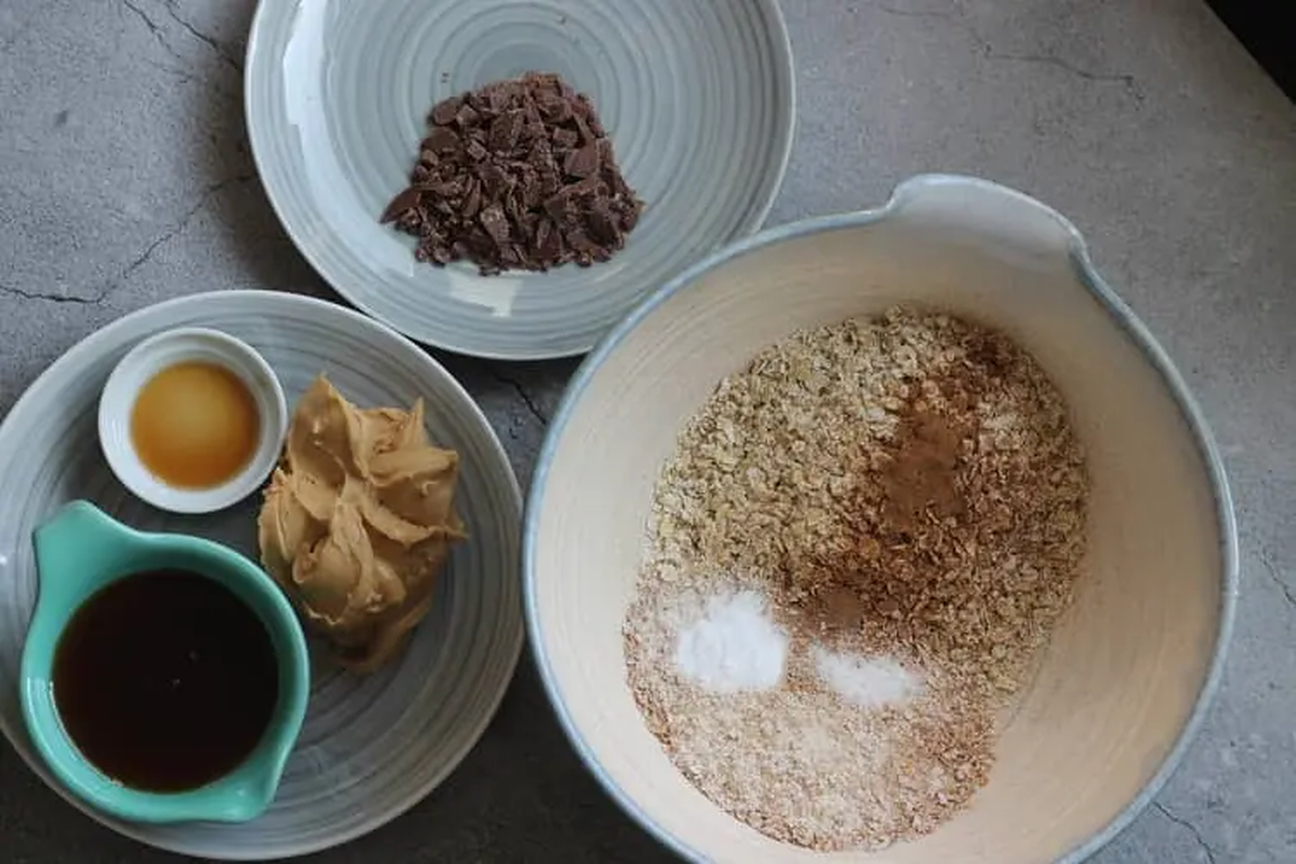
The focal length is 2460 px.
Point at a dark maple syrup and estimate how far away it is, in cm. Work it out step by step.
Pixel: (165, 679)
Edge pixels: (54, 671), (277, 690)
Size in pixels = sqrt((277 - 54)^2 + (690 - 671)^2) = 224 px
Real size: about 7.7 cm
Distance from the camera = focal length * real size / size in pixels = 2460 * 7.7 / 224 = 84.6 cm
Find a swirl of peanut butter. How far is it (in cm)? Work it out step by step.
Pixel: (358, 522)
Edge pixels: (327, 381), (365, 667)
Size in pixels = sqrt((365 - 327)^2 + (667 - 381)^2) = 289 px
Real size: about 10.1 cm
Distance from the camera = focal length * real size / size in pixels = 2460 * 10.1 / 289 = 86.0 cm
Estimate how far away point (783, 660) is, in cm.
87.0
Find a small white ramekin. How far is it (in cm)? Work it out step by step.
Pixel: (163, 360)
Edge pixels: (99, 443), (282, 389)
Size in pixels = sqrt((282 - 99)^2 + (443 - 389)^2) = 191 px
Real size: about 6.8 cm
Distance from the camera = focal length * real size / size in pixels = 2460 * 6.8 / 191 = 87.6 cm
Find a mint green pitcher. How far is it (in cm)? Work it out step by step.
Pixel: (109, 560)
Edge pixels: (57, 515), (254, 816)
Size in pixels = sqrt((254 - 57)^2 + (816 - 515)^2) = 360 px
Real size: about 12.1 cm
Distance from the camera = focal length * real size / size in pixels = 2460 * 12.1 / 360 = 82.7 cm
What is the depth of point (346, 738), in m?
0.88
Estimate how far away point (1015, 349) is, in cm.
87.0
